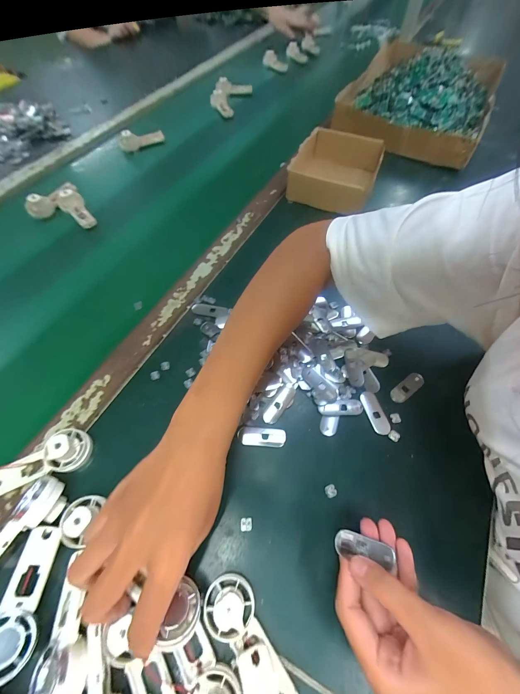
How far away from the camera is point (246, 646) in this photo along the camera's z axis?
22.8 cm

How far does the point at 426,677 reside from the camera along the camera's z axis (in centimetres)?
17.1

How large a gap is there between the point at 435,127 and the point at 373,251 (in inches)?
21.00

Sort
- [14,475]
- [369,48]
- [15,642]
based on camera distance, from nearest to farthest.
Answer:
1. [15,642]
2. [14,475]
3. [369,48]

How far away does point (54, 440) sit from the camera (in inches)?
11.03

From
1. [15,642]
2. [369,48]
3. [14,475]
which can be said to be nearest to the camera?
[15,642]

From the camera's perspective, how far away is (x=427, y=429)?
0.318 metres

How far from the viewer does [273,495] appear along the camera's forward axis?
0.289 m

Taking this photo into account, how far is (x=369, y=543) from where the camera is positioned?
0.745 feet

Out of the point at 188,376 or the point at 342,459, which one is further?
the point at 188,376

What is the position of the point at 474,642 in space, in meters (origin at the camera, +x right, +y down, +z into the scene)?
(0.126, 0.174, 0.174)

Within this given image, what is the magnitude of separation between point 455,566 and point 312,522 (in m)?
0.136

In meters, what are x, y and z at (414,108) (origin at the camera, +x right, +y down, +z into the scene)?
(0.304, -0.470, 0.583)

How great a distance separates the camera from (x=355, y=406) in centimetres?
33.4

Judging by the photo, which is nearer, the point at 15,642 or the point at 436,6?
the point at 15,642

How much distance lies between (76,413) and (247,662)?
0.273 meters

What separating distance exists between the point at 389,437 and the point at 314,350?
0.127 m

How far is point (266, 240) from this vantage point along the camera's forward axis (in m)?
0.484

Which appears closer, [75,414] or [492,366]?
[492,366]

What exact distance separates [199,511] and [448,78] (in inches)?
33.56

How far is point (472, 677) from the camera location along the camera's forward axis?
167 mm

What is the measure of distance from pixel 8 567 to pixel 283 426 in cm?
27.2

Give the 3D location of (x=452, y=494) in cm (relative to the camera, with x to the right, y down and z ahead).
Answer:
(19.2, 14.8, 29.5)
